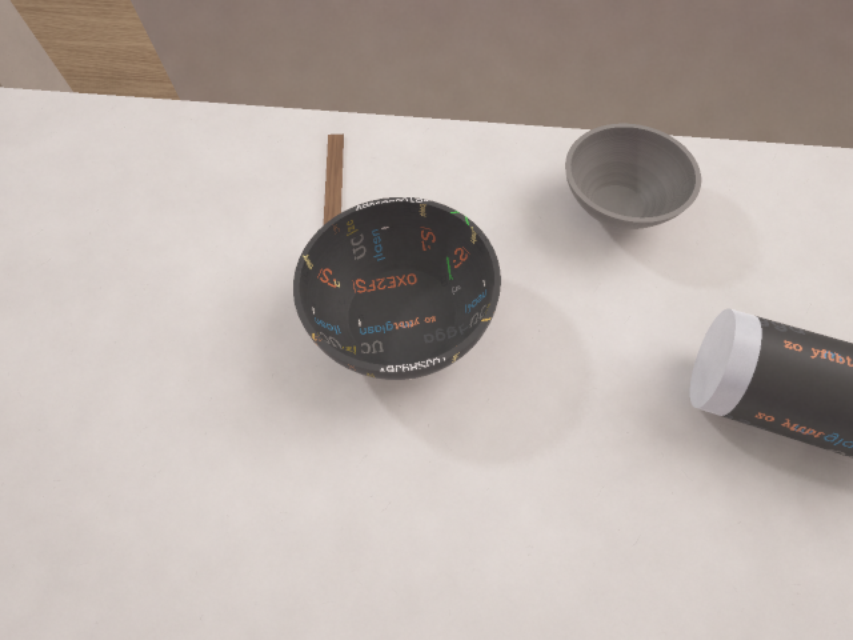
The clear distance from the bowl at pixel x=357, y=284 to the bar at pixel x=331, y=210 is 0.040 m.
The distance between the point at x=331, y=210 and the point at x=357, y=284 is 0.084 m.
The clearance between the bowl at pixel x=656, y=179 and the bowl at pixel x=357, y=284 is 0.086 m.
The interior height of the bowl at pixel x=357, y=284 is 0.051 m.
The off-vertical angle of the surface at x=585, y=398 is 90 deg.
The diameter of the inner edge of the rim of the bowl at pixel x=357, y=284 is 0.132 m.
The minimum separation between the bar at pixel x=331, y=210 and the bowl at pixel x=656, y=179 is 0.188 m.
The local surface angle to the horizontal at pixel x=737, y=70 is 90 deg.
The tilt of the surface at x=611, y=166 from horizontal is 51 deg.
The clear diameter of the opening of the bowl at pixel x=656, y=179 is 0.095 m.
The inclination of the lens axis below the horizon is 61 deg.
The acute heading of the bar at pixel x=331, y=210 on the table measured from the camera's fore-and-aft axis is 0 deg.
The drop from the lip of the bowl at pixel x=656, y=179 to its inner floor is 0.040 m.
